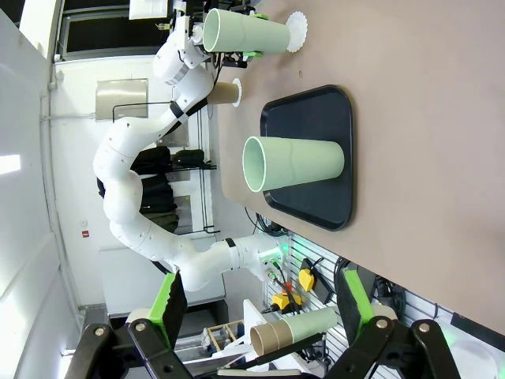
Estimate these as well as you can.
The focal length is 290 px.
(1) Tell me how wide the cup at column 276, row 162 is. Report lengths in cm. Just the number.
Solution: 7.2
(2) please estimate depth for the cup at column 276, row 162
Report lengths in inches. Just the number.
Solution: 16.1
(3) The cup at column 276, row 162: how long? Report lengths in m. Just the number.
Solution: 0.172
